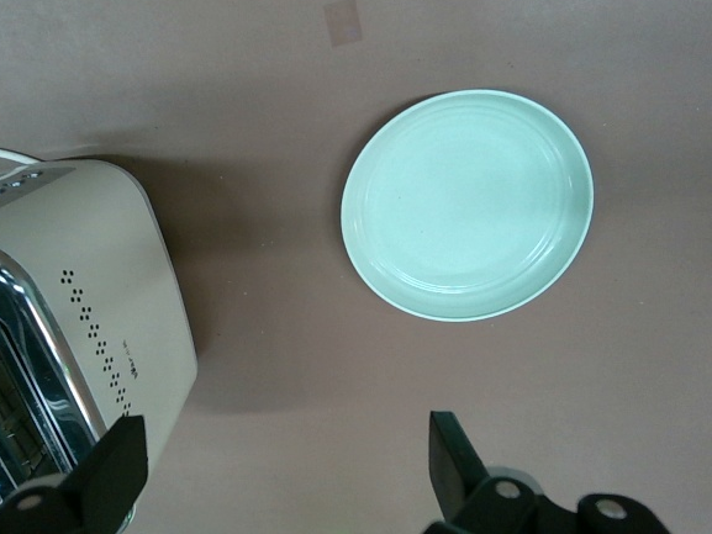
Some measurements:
- Please give the horizontal and the vertical move that line up the jaws with the pale mint-green plate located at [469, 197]. Give it in inches. Return JSON. Use signs: + is right and down.
- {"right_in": 5.2, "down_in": -3.1}
- Please give the horizontal and the vertical move that line up the jaws with the toaster. Give it in inches. Return JSON. Count right and down as positive.
- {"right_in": -5.5, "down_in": 0.0}
- How far does the TCP still need to travel forward to reach the level of the toaster? Give it in inches. Return JSON.
- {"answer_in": 4.2}
